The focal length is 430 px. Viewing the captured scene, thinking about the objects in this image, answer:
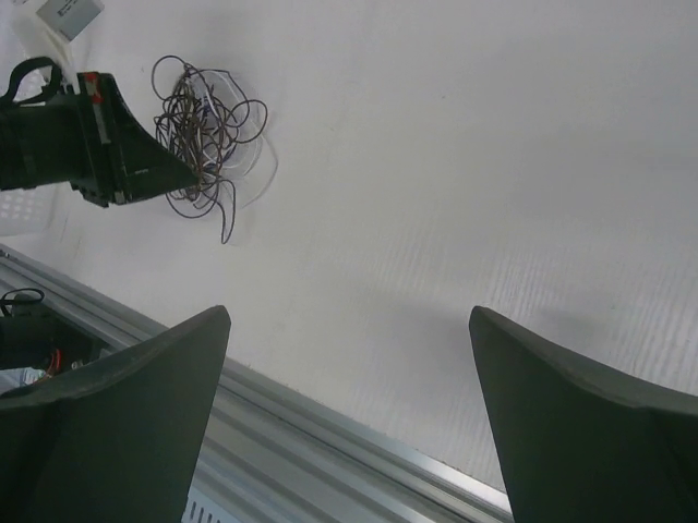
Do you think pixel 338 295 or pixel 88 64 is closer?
pixel 338 295

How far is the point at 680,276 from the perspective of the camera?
255 millimetres

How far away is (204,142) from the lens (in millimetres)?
444

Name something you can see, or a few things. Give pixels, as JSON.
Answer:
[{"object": "cables", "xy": [207, 125]}]

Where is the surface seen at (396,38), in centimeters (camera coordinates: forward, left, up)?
(36.2, -3.6, 18.7)

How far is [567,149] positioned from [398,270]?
0.478ft

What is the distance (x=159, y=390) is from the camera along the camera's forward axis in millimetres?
97

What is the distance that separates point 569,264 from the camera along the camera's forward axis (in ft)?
0.928

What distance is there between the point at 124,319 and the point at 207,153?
8.29 inches

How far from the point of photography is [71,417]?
0.219 feet

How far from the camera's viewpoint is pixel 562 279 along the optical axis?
284 millimetres

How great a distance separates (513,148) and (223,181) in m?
0.275

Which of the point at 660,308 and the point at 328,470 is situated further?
the point at 328,470

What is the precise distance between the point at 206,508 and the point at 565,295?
1.198 ft

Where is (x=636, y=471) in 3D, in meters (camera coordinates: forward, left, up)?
(0.063, -0.042, -0.032)

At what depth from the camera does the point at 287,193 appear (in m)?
0.394

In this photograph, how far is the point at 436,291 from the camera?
12.63 inches

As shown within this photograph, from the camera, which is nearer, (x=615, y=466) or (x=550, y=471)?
(x=615, y=466)
